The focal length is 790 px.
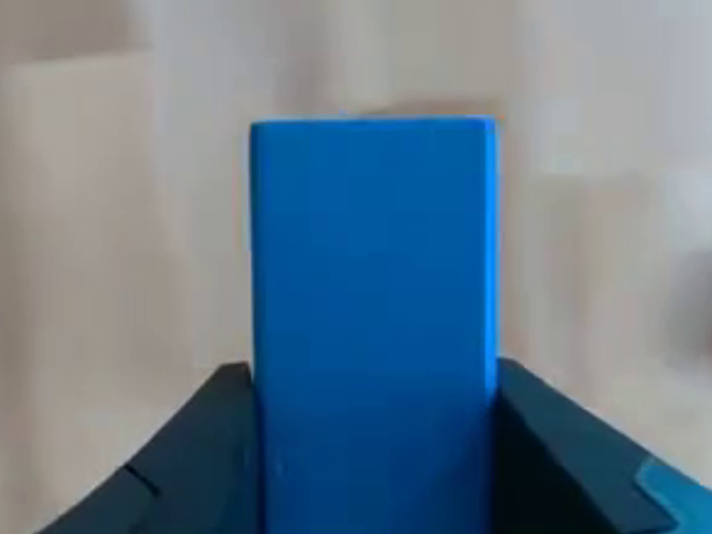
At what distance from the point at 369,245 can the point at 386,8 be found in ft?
0.348

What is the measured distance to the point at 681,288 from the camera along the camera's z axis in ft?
0.666

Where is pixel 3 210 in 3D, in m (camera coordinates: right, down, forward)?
(-0.079, -0.013, 0.170)

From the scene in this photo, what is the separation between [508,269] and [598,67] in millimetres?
53

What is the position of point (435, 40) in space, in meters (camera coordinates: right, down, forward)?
(0.018, -0.053, 0.187)

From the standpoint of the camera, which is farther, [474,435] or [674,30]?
[674,30]

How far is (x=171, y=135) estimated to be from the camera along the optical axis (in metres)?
0.177

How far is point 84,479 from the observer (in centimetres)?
17.7

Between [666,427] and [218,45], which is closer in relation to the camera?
[218,45]

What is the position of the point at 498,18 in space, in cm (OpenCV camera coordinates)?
(3.3, -5.9, 19.0)

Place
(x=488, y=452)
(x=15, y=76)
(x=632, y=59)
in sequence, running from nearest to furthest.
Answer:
1. (x=488, y=452)
2. (x=15, y=76)
3. (x=632, y=59)

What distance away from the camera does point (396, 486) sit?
0.318 feet

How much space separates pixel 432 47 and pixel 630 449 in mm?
127

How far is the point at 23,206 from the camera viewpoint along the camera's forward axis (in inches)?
6.73

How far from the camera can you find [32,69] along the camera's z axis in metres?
0.170

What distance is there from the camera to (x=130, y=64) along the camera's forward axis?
0.571ft

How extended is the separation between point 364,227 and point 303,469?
0.030 m

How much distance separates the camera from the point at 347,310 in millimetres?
96

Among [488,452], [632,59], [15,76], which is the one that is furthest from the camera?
[632,59]

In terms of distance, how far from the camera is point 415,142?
0.314 ft

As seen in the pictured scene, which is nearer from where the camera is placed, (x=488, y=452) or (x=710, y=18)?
(x=488, y=452)

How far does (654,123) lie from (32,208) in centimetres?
14.9

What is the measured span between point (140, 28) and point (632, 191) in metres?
0.123
